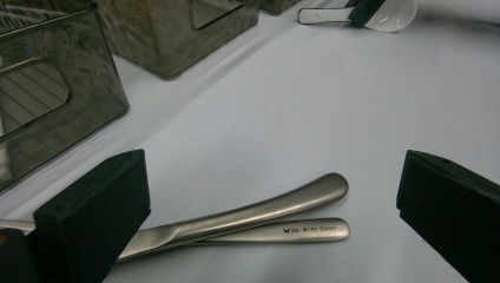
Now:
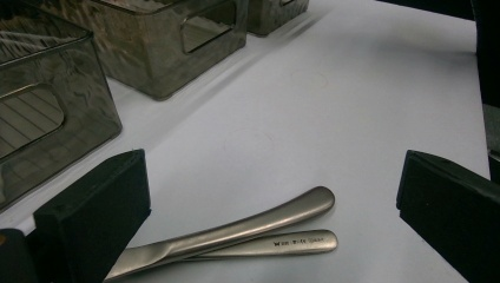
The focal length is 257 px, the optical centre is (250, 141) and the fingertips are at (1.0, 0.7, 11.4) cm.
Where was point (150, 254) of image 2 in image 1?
[156, 237]
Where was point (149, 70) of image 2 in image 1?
[157, 47]
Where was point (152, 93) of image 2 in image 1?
[160, 72]
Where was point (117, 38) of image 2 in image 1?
[124, 12]
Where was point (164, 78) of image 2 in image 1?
[172, 56]
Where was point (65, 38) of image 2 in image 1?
[69, 11]
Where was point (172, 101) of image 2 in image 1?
[181, 81]
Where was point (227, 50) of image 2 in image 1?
[238, 28]
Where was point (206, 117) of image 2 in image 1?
[216, 98]
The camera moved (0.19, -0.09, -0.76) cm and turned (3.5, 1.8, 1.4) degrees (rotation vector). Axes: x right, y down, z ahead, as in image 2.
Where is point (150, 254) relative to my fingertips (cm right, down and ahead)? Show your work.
In image 1: (156, 237)
Lens distortion: small
With the camera's turn undone = (156, 237) rotated by (-3.5, -1.8, -1.4) degrees = (147, 259)
Disparity in y = 259 − 254 = 5 px, too small to triangulate
Estimated depth ≈ 13.0 cm
Right of the camera = (x − centre x) × depth / focal length = (150 − 250) × 13.0 / 257 = -5.1 cm
Down from the camera = (y − centre y) × depth / focal length = (254 − 141) × 13.0 / 257 = 5.7 cm
Offset = (right, down, depth) − fingertips = (-5.1, 5.7, 13.0) − (1.0, 0.7, 11.4) = (-6.1, 5.0, 1.6) cm
Between the fingers? no
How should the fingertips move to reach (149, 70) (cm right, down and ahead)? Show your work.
In image 1: (157, 47)
Lens distortion: small
With the camera's turn undone = (157, 47) rotated by (-3.5, -1.8, -1.4) degrees = (148, 66)
Disparity in y = 66 − 70 = -4 px, too small to triangulate
Estimated depth ≈ 21.0 cm
Right of the camera = (x − centre x) × depth / focal length = (149 − 250) × 21.0 / 257 = -8.3 cm
Down from the camera = (y − centre y) × depth / focal length = (70 − 141) × 21.0 / 257 = -5.8 cm
Offset = (right, down, depth) − fingertips = (-8.3, -5.8, 21.0) − (1.0, 0.7, 11.4) = (-9.3, -6.5, 9.6) cm
Between the fingers? no
